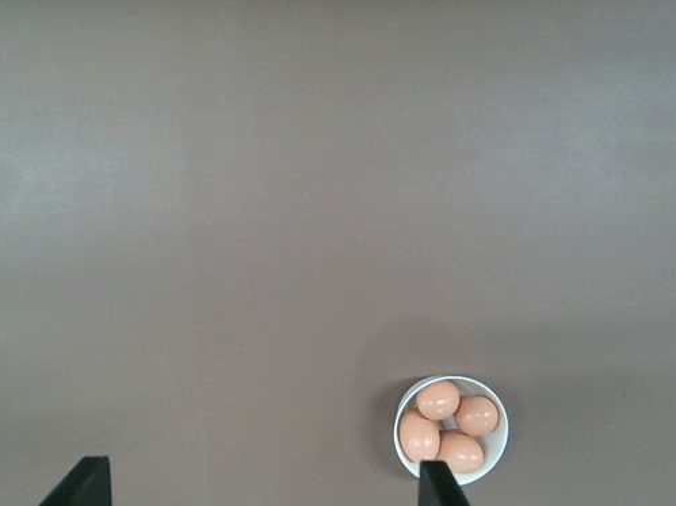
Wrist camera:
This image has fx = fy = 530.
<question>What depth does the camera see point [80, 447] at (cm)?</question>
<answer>The camera is 55.5 centimetres from point [80, 447].</answer>
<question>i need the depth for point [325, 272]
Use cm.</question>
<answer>It's 56.5 centimetres away.</answer>
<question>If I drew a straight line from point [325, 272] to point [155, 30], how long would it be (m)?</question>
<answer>approx 0.307 metres</answer>
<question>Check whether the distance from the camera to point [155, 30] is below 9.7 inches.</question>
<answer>no</answer>
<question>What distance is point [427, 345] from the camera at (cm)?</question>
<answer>Point [427, 345] sits about 57.7 centimetres away.</answer>
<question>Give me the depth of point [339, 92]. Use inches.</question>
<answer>The camera is 21.9 inches from point [339, 92].</answer>
